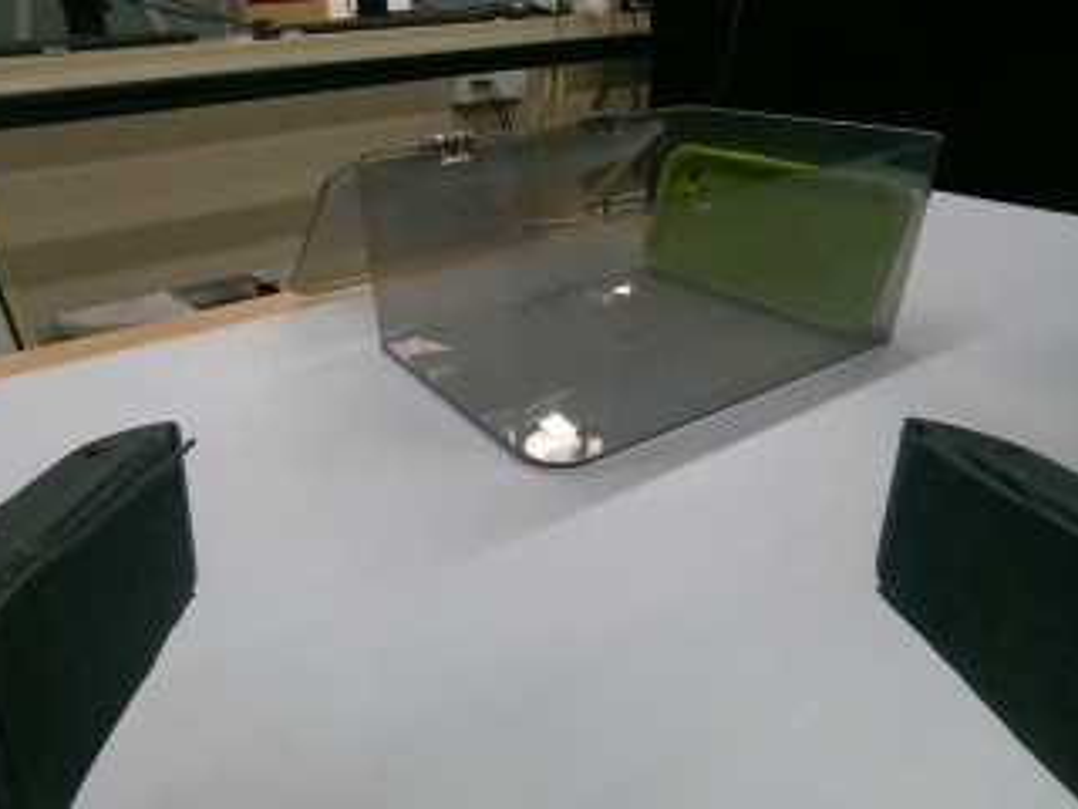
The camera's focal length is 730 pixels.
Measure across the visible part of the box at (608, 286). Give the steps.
Physical size ≈ 25.3 cm
Edges: (380, 315), (911, 250)
Size in pixels = √((911 − 380)² + (315 − 250)²) = 535 px
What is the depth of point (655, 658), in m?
0.20
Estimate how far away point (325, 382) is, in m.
0.36
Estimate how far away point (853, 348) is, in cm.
35.0
